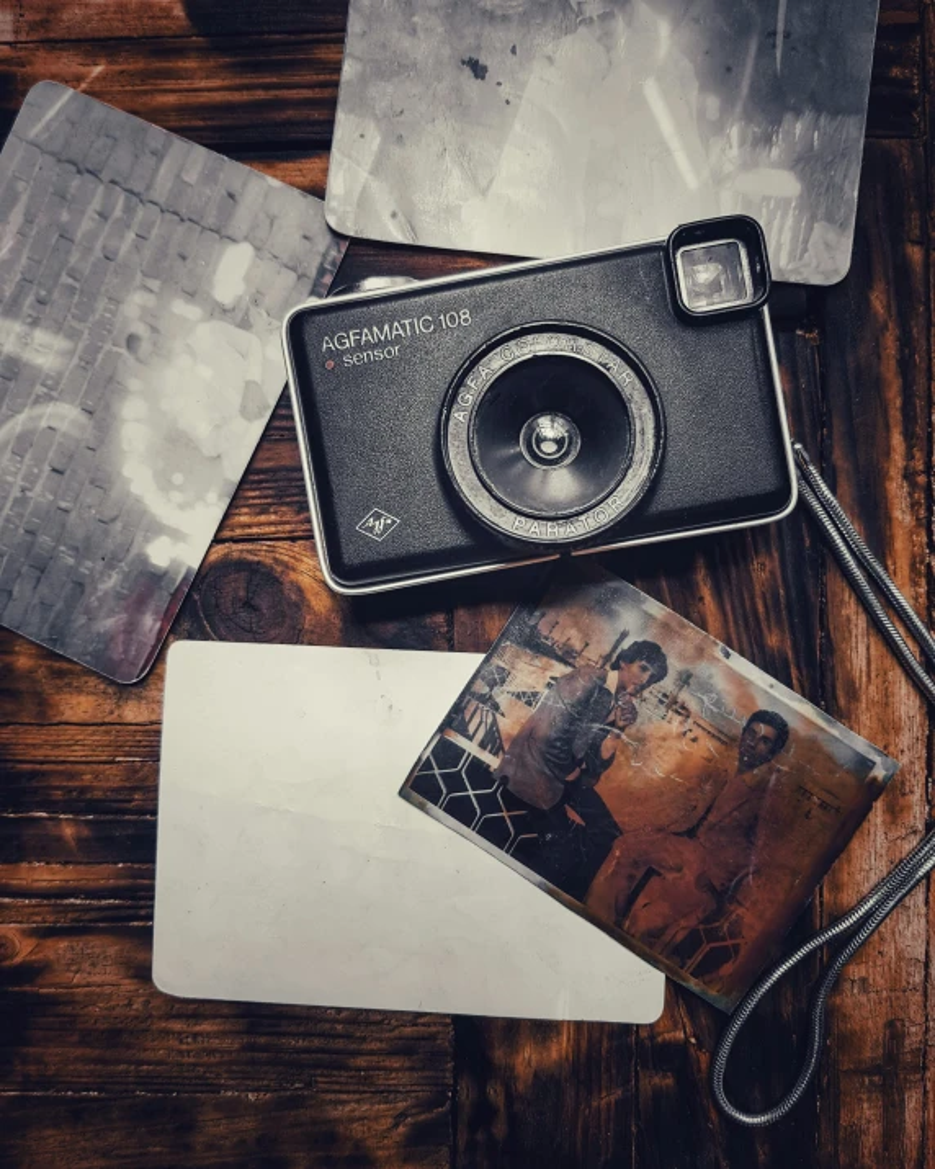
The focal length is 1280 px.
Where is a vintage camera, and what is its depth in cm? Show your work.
Position in the image: (543, 407)
Endpoints: (303, 461), (773, 358)
Apparent span = sqrt((773 - 303)^2 + (461 - 358)^2) = 481 px
Real span ≈ 10.9 cm
Distance from the camera = focal length * real span / apparent span = 1280 * 10.9 / 481 = 29.0 cm
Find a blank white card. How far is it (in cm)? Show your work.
Position in the image: (348, 854)
Endpoints: (167, 716), (648, 1021)
Apparent span = sqrt((648 - 167)^2 + (1021 - 716)^2) = 570 px
Real span ≈ 14.3 cm
Distance from the camera = focal length * real span / apparent span = 1280 * 14.3 / 570 = 32.1 cm
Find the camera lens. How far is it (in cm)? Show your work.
Position in the image: (551, 435)
Endpoints: (453, 481), (651, 388)
Apparent span = sqrt((651 - 453)^2 + (481 - 388)^2) = 219 px
Real span ≈ 4.9 cm
Distance from the camera = focal length * real span / apparent span = 1280 * 4.9 / 219 = 28.6 cm
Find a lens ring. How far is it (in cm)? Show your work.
Position in the image: (626, 393)
Endpoints: (447, 466), (657, 399)
Apparent span = sqrt((657 - 447)^2 + (466 - 399)^2) = 220 px
Real span ≈ 4.9 cm
Distance from the camera = focal length * real span / apparent span = 1280 * 4.9 / 220 = 28.5 cm
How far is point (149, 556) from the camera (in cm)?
32.1
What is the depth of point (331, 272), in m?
0.319
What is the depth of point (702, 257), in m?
0.287
